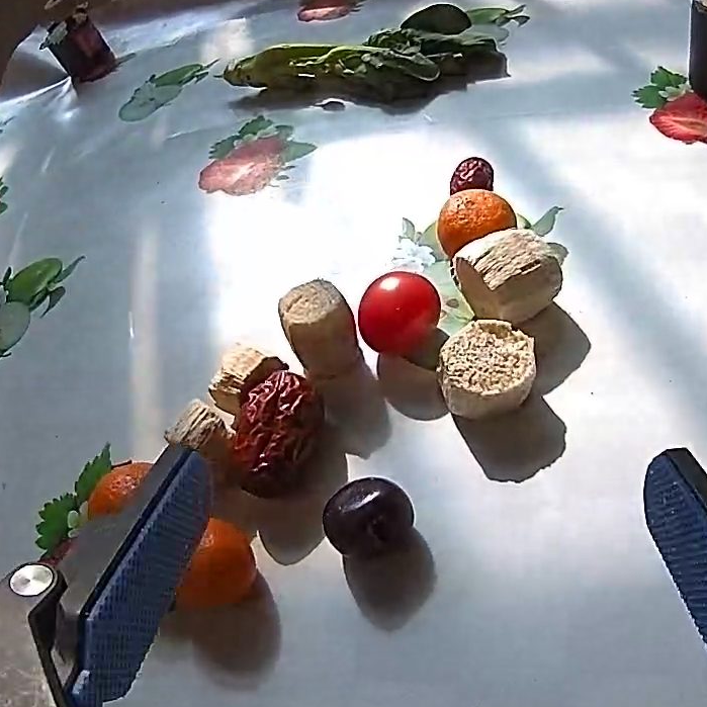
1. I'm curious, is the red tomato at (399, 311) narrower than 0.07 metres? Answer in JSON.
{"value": true}
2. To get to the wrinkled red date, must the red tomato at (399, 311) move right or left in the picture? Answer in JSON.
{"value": "left"}
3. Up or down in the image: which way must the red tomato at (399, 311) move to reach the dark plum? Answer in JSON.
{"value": "down"}
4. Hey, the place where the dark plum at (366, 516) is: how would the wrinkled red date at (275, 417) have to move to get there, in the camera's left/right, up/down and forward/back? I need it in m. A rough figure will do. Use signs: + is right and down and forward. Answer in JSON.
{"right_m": 0.03, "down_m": 0.02, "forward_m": -0.03}
